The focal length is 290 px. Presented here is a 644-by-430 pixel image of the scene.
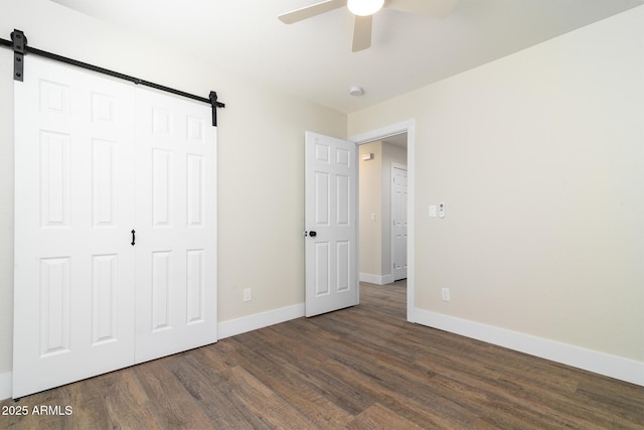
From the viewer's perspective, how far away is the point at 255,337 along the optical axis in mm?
2816

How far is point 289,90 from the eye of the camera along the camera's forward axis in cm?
332

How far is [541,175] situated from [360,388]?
227cm

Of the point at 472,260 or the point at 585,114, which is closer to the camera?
the point at 585,114

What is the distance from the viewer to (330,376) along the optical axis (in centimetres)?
211

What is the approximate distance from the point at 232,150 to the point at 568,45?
303cm

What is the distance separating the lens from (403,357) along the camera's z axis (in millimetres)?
2395

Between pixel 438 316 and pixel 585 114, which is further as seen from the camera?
pixel 438 316

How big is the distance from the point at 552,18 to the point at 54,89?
3603mm

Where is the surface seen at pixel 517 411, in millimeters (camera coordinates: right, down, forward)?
(1160, 1163, 1717)

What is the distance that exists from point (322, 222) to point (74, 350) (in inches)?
97.9

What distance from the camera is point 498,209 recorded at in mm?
2717

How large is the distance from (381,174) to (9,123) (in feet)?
15.3

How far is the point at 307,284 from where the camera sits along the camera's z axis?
3.43 meters

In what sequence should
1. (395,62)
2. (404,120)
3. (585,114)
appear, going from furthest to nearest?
(404,120) → (395,62) → (585,114)

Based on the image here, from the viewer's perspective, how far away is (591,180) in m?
2.24

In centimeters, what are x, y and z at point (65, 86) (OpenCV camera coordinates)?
(-180, -91, 204)

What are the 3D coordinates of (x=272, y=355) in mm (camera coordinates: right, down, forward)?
(-417, 1180, 2426)

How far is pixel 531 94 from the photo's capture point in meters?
2.53

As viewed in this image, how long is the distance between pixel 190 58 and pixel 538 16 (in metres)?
2.84

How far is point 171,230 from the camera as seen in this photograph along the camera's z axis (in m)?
2.49

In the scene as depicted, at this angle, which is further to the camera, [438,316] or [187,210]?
[438,316]

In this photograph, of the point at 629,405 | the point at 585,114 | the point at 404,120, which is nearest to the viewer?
the point at 629,405
